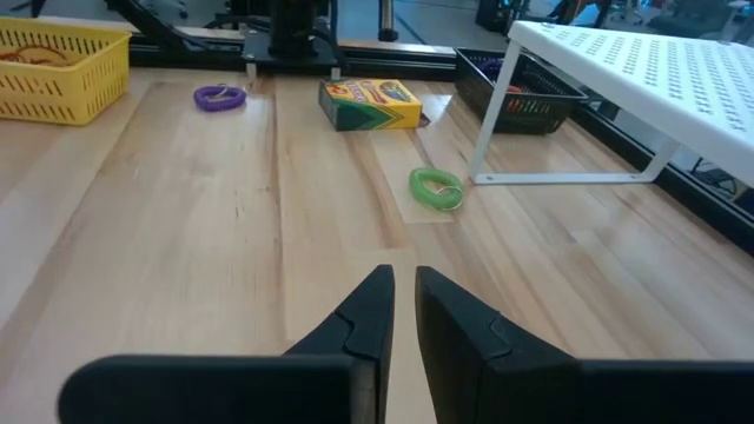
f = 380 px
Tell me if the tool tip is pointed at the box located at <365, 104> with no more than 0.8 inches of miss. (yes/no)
no
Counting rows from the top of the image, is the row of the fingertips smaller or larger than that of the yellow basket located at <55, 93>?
The row number is larger for the fingertips.
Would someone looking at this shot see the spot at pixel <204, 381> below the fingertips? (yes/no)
Yes.
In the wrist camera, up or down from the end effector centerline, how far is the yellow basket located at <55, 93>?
Estimate: 1.5 inches up.
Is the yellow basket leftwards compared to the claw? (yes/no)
yes
